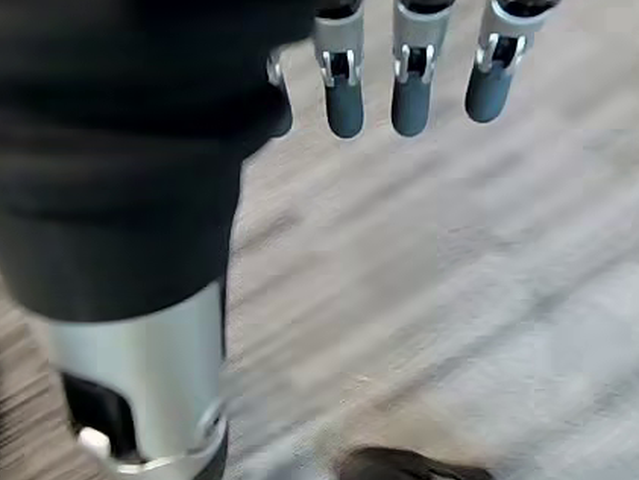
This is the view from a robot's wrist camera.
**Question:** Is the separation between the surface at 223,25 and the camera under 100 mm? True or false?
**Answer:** True.

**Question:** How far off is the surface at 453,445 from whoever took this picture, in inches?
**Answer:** 21.8 in.

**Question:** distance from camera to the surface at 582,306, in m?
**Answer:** 0.562 m.

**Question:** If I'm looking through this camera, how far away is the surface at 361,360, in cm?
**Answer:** 59.6 cm.

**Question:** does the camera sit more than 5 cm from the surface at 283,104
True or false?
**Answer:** True.

